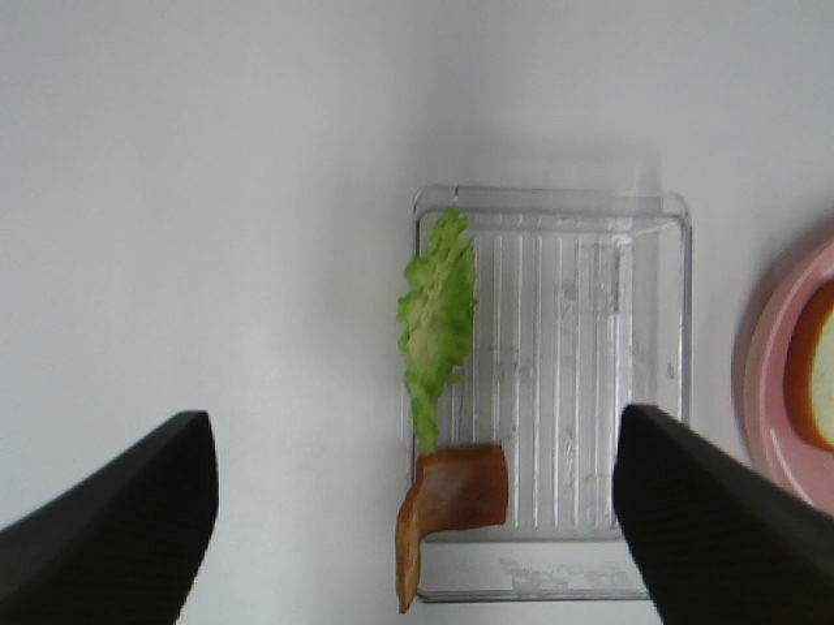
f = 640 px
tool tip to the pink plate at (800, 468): 32.7 centimeters
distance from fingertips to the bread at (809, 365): 30.5 centimeters
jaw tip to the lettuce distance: 18.0 centimeters
